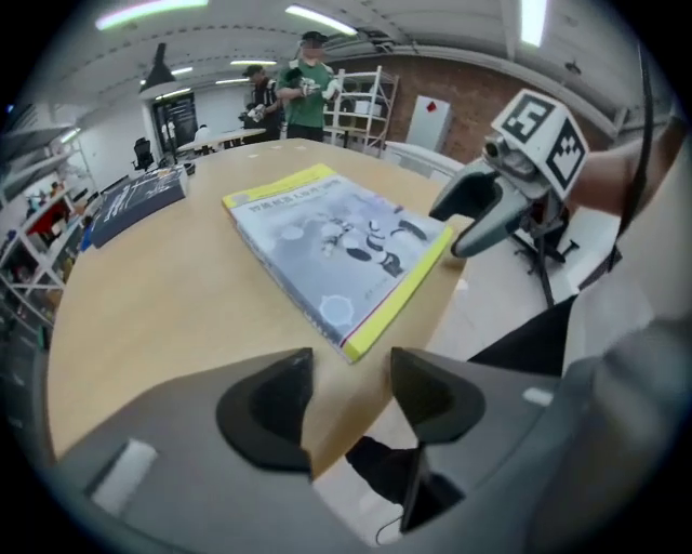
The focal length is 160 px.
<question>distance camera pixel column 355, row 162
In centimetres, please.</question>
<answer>roughly 44.5 cm</answer>
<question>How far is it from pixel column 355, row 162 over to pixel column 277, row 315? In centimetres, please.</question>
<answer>roughly 49.5 cm</answer>
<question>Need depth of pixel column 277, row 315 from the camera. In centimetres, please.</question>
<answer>roughly 11.9 cm</answer>
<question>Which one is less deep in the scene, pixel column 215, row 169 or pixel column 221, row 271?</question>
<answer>pixel column 221, row 271</answer>
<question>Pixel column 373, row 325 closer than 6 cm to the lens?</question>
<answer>no</answer>
